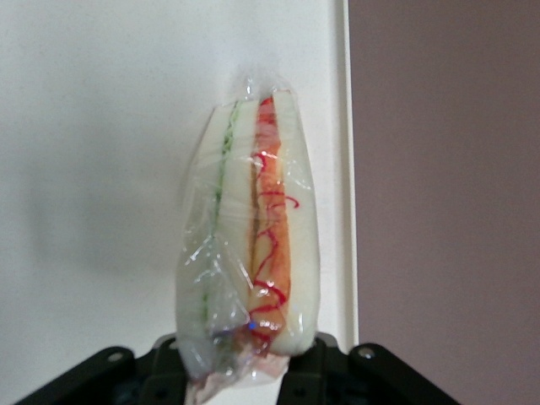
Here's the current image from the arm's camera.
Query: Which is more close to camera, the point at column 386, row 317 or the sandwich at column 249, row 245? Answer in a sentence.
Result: The point at column 386, row 317 and the sandwich at column 249, row 245 differ in depth, and the closer of them is the sandwich at column 249, row 245.
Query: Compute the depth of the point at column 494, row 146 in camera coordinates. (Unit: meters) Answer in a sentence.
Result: From where the picture was taken, the point at column 494, row 146 is about 0.252 m away.
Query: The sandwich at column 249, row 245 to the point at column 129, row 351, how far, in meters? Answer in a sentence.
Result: A string stretched from the sandwich at column 249, row 245 to the point at column 129, row 351 would measure 0.054 m.
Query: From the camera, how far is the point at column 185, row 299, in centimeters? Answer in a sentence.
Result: Relative to the camera, the point at column 185, row 299 sits at a depth of 11.7 cm.
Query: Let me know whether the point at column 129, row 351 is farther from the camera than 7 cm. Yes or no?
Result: yes
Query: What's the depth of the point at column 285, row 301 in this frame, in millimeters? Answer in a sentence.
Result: The range from the camera to the point at column 285, row 301 is 115 mm.
